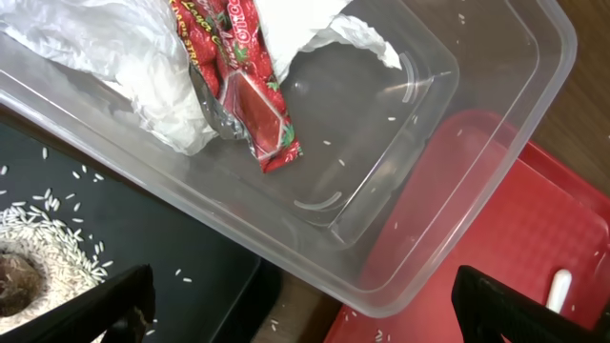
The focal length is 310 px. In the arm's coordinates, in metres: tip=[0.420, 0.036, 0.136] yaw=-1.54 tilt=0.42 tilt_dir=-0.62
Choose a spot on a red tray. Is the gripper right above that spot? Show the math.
Red tray: at (537, 233)
Going straight down, the gripper lands at: (254, 194)
Gap right in the image ≈ 0.290 m
Gap up in the image ≈ -0.056 m
Image right, in the arm's axes = (cos(yaw), sin(yaw)) = (cos(-1.54), sin(-1.54)) = (0.031, -1.000)
Image up, in the arm's axes = (-sin(yaw), cos(yaw)) = (1.000, 0.031)
Move = gap right × image right + gap up × image up = 0.290 × (0.031, -1.000) + (-0.056) × (1.000, 0.031) = (-0.047, -0.292) m
Target = tip + move = (0.420, 0.036) + (-0.047, -0.292) = (0.373, -0.256) m
Length of the move = √((-0.047)² + (-0.292)²) = 0.296 m
Lined up (within 0.02 m)? 0.296 ≥ 0.02, so no
